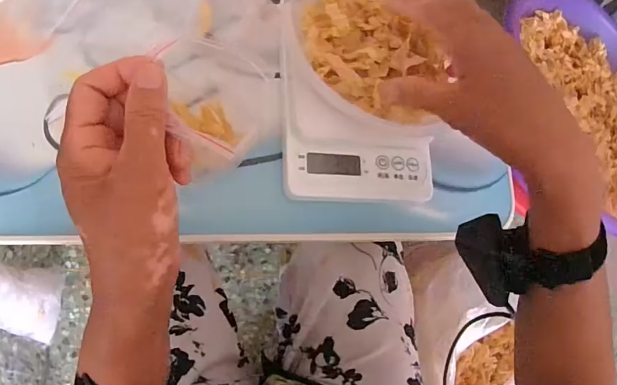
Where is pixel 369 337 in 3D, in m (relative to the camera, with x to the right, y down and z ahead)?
(0.066, 0.151, 0.432)

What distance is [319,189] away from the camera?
13.86 inches

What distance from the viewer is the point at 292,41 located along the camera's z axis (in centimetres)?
37.6

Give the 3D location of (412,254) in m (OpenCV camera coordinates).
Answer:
(0.141, 0.082, 0.568)

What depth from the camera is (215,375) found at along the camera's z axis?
403mm

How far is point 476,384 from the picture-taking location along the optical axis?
0.611 m

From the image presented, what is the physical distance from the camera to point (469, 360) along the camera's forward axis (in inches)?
24.20

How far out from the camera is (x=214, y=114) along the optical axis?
0.309 meters

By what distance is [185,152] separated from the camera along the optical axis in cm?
23.4

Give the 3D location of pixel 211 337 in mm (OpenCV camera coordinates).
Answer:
(-97, 147, 413)

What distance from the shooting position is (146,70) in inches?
8.50

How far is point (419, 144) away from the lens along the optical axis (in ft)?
1.272
